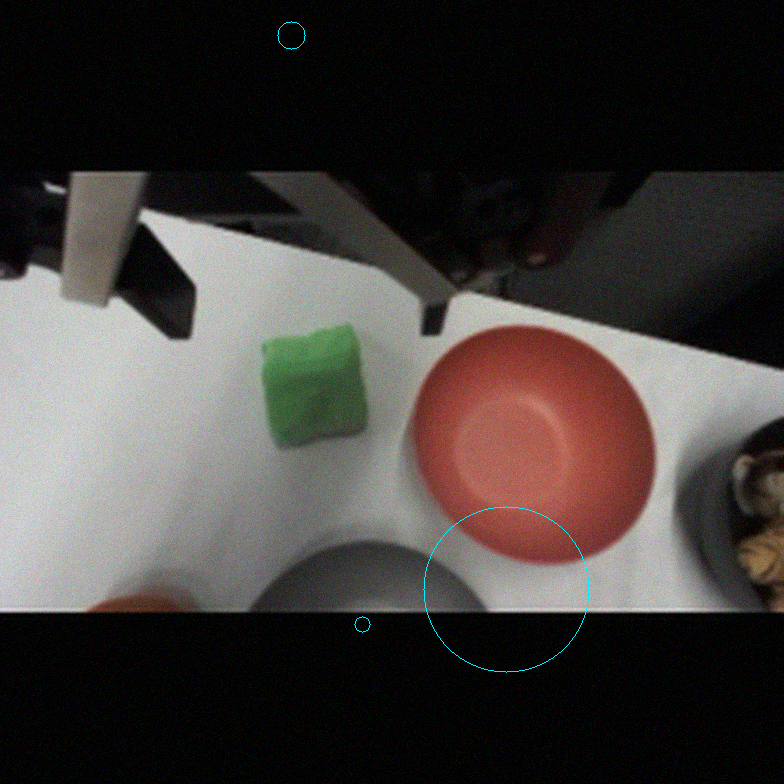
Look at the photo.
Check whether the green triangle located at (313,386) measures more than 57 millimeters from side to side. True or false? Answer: True.
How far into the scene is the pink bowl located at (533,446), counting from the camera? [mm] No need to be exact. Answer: Approximately 361 millimeters.
